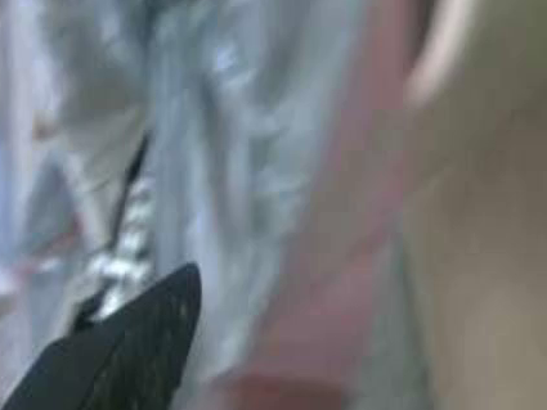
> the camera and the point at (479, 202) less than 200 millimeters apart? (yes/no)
No.
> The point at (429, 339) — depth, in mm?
659
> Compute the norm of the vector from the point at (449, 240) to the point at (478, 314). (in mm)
72
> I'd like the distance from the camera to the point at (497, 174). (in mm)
587
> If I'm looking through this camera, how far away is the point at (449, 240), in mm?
642
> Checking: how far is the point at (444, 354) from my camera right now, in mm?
636
